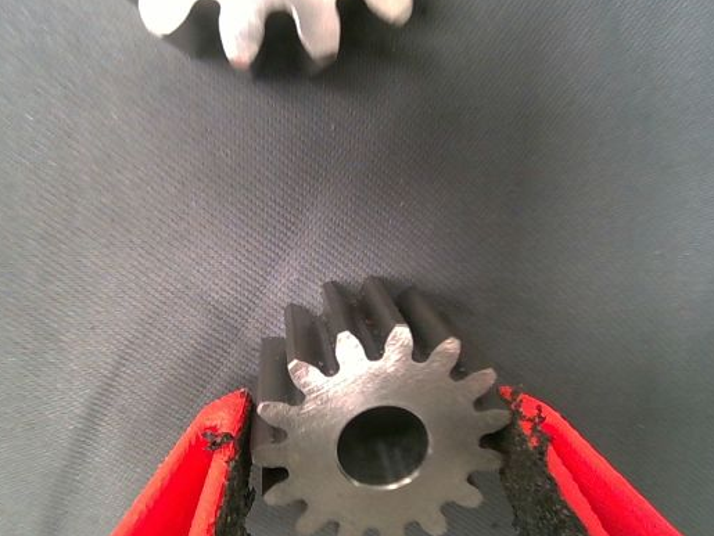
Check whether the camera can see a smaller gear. yes
